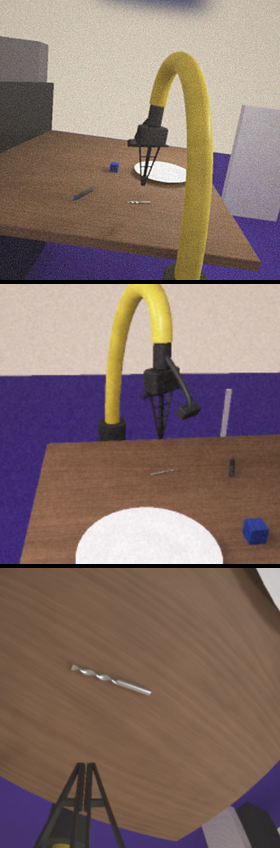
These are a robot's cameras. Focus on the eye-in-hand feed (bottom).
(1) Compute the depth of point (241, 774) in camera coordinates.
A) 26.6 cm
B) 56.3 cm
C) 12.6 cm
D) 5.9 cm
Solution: A)
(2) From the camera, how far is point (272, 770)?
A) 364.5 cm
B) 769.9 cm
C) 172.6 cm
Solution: C)
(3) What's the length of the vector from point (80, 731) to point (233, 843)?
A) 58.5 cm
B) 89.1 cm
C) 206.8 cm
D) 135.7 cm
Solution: C)
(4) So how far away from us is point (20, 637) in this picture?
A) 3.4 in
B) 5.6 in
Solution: B)
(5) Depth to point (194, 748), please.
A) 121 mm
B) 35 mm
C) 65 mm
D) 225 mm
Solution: D)
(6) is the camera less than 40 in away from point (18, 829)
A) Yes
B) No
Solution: B)
